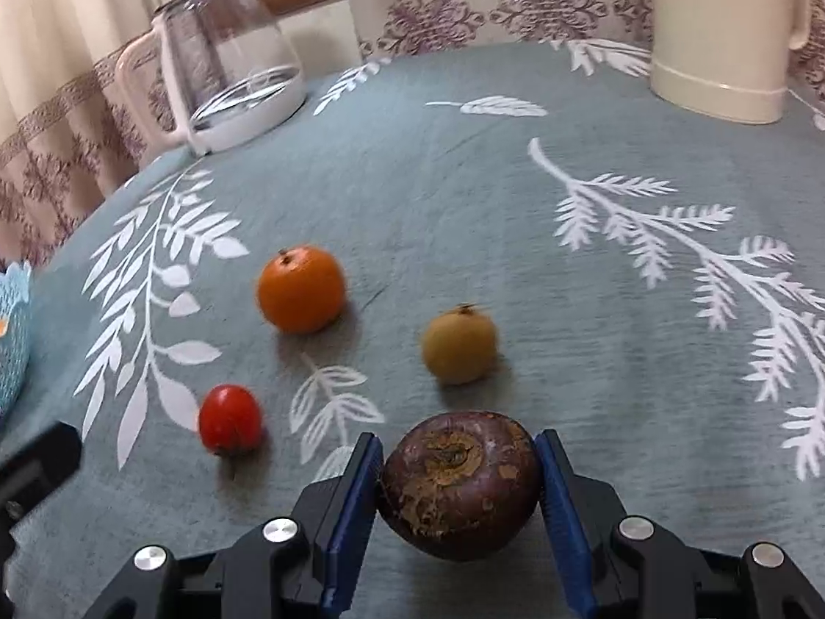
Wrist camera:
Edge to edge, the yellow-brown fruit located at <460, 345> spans 2.8 cm.
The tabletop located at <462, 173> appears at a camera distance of 26.2 cm.
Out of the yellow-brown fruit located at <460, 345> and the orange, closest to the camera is the yellow-brown fruit.
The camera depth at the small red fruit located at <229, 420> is 14.9 cm.
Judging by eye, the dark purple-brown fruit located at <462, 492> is 9.7 cm from the camera.
